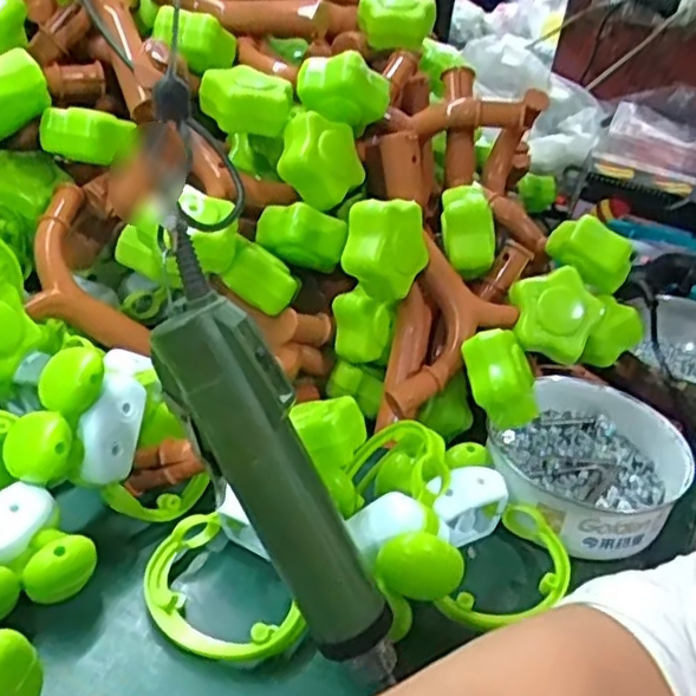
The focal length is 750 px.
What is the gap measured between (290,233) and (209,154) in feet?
0.28

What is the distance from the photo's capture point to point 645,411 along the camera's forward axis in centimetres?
56.8

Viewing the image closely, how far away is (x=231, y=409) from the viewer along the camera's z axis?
351 mm

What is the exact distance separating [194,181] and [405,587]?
0.33 meters

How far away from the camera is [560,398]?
0.59 meters

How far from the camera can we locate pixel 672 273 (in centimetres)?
68.4

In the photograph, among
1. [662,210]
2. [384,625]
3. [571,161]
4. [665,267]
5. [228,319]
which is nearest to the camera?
[228,319]

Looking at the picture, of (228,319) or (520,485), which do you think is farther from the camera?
(520,485)

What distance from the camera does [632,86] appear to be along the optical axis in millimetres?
866

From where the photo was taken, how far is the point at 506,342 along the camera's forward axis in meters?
0.52

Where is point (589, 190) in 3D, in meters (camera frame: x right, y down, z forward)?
(0.259, -0.169, 0.809)

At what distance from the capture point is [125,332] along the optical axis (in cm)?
55.6

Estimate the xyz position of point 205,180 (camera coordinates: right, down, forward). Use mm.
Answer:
(-107, -125, 561)

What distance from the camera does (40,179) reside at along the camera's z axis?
22.89 inches

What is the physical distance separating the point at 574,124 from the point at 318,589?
2.337ft

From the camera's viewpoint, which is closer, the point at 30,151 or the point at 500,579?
the point at 500,579

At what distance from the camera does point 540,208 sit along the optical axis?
89.5 centimetres

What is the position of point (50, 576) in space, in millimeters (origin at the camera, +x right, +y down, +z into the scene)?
(-164, 126, 414)

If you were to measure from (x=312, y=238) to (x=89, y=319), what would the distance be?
17.3 centimetres

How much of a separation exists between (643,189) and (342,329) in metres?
0.41

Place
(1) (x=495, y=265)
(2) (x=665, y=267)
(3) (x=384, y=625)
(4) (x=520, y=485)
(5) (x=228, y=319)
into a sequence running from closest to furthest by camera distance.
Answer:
(5) (x=228, y=319) → (3) (x=384, y=625) → (4) (x=520, y=485) → (1) (x=495, y=265) → (2) (x=665, y=267)

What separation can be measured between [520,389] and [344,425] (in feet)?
0.44

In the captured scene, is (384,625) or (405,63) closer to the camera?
(384,625)
